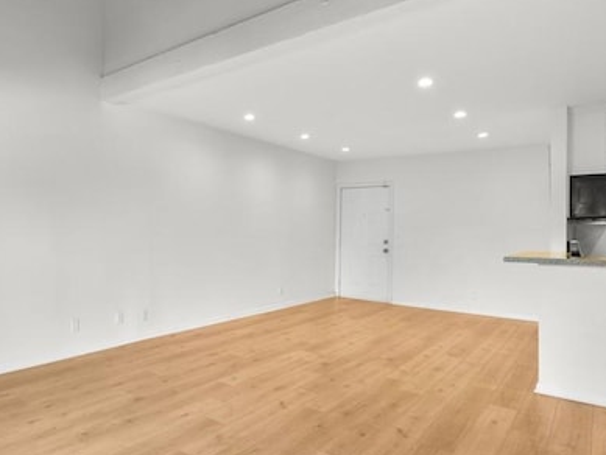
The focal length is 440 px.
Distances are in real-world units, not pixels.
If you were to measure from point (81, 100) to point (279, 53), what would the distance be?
227cm

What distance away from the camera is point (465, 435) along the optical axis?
3049 millimetres

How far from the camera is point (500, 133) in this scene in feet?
20.2

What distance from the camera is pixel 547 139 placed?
21.7ft

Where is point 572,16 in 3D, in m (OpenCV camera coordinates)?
(1.62, -1.31, 2.99)

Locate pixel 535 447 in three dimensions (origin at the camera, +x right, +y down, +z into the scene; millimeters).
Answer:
(1378, 1347, 2969)

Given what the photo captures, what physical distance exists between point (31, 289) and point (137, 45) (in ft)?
8.34

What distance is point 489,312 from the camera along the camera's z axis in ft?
23.6

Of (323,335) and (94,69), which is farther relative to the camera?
(323,335)

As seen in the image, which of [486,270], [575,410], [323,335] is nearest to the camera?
[575,410]

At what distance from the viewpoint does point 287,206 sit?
23.7 feet

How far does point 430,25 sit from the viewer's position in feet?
9.95

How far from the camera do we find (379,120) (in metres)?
5.46

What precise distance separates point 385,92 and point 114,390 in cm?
367

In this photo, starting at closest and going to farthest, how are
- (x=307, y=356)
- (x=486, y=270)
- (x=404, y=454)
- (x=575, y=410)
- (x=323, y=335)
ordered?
1. (x=404, y=454)
2. (x=575, y=410)
3. (x=307, y=356)
4. (x=323, y=335)
5. (x=486, y=270)

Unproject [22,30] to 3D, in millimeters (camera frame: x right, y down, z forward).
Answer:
(-2613, -1841, 3651)

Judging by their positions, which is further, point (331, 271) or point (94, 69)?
point (331, 271)

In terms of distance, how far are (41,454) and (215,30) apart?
319cm

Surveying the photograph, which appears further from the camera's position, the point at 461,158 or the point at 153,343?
the point at 461,158

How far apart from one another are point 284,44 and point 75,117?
241 cm

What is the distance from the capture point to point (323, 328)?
5.84 meters

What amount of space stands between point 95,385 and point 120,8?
11.9ft

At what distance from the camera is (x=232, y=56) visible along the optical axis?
323 centimetres
